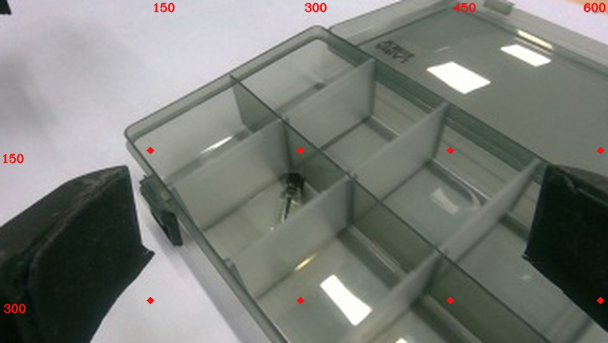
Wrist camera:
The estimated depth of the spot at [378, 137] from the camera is 0.23 m.
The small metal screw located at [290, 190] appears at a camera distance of 0.21 m.
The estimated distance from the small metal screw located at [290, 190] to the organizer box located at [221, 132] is 0.06 m.
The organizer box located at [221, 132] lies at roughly 0.24 m from the camera.
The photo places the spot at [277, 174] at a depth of 0.22 m.
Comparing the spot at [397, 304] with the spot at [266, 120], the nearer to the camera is the spot at [397, 304].
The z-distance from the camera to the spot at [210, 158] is 0.24 m.
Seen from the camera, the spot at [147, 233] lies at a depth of 0.21 m.
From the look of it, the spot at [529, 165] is 0.17 m from the camera.
